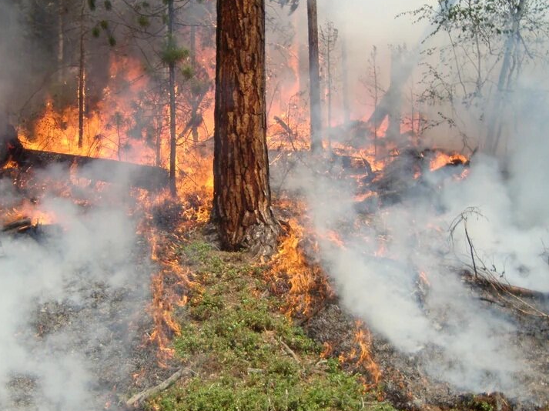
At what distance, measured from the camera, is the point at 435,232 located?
29.8ft

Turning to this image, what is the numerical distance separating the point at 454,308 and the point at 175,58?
7508 millimetres

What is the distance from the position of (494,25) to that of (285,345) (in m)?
12.0

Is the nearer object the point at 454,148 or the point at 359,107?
the point at 454,148

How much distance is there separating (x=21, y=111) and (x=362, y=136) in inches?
495

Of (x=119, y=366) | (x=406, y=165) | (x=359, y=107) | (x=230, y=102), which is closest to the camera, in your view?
(x=119, y=366)

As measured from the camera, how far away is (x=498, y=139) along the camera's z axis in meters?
15.5

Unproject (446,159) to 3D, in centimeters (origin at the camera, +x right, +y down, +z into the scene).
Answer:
(388, -103, 1355)

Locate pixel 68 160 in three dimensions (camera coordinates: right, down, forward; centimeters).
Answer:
(-480, -105, 1335)

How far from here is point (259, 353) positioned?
20.5 feet

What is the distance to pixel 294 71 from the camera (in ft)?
68.8

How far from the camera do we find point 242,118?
827 cm

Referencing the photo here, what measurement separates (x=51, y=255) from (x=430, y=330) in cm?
498

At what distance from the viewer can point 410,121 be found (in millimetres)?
18005

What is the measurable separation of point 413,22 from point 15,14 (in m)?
17.4

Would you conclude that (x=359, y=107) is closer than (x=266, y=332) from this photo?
No

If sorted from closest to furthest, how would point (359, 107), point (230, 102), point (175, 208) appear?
point (230, 102) → point (175, 208) → point (359, 107)

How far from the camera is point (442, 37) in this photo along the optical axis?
17.2m

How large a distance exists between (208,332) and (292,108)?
45.9ft

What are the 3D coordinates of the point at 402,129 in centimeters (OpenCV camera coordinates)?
(390, -232, 1836)

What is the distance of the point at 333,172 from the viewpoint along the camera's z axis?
1298 cm

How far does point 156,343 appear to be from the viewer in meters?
6.17

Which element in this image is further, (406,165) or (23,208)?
(406,165)
